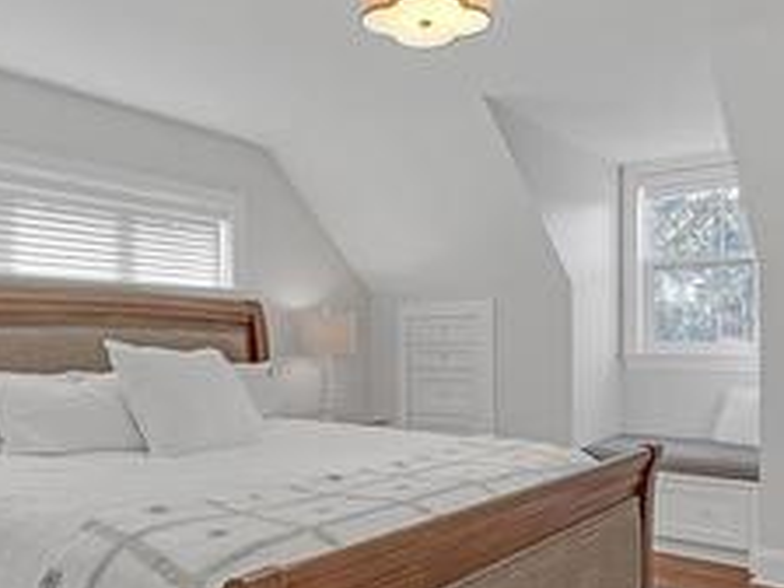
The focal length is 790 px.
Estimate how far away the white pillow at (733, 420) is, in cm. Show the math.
Endpoints: (737, 386), (737, 445)
Physical span ≈ 34.8 cm
Span in pixels = 445 − 386 = 59 px
Distance = focal length × physical span ÷ span in pixels = 790 × 34.8 ÷ 59 = 466.0 cm
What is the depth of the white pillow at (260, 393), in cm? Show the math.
Endpoints: (256, 363), (265, 417)
Physical span ≈ 28.2 cm
Span in pixels = √((265 − 256)² + (417 − 363)²) = 55 px
Distance = focal length × physical span ÷ span in pixels = 790 × 28.2 ÷ 55 = 405.1 cm
